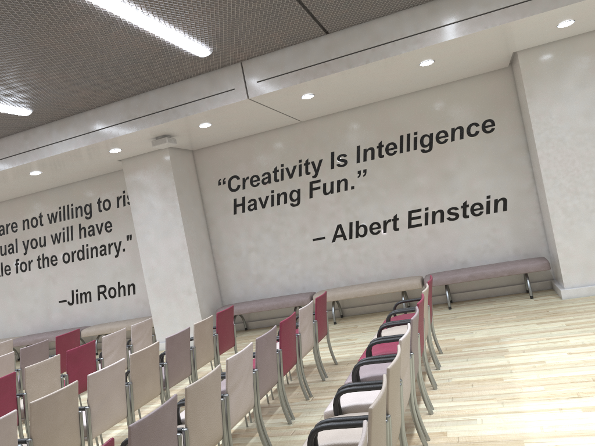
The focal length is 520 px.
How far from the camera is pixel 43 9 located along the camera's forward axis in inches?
178

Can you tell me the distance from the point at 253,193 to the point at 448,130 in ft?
11.7

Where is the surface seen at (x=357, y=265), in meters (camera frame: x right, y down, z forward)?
(1.04, 0.73, 8.95)

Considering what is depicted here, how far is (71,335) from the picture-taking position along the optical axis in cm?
711

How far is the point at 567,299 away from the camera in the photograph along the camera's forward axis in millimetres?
7092

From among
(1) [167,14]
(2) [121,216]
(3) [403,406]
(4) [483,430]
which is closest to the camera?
(3) [403,406]

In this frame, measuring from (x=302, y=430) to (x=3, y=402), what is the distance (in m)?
2.73

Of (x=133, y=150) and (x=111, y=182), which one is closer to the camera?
(x=133, y=150)

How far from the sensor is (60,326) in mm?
11058

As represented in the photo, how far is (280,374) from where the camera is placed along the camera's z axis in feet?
15.3

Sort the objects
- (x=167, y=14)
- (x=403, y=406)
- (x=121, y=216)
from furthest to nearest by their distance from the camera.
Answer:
(x=121, y=216)
(x=167, y=14)
(x=403, y=406)

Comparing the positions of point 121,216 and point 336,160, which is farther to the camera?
point 121,216

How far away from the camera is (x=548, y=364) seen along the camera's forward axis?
4.78 meters

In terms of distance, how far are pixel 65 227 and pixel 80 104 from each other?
4.39 m

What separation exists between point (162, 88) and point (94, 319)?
5750 mm

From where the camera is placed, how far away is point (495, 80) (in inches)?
319

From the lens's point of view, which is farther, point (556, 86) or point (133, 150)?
point (133, 150)

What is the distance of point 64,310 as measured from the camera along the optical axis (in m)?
11.0

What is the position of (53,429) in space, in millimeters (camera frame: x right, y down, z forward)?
(-1730, 1459, 3648)

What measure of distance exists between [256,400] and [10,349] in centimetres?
532

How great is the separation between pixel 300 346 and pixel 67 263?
7.54 metres

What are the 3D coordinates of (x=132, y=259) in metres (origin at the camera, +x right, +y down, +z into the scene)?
(-3.33, 0.73, 10.39)

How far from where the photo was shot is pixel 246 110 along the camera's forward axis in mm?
7475
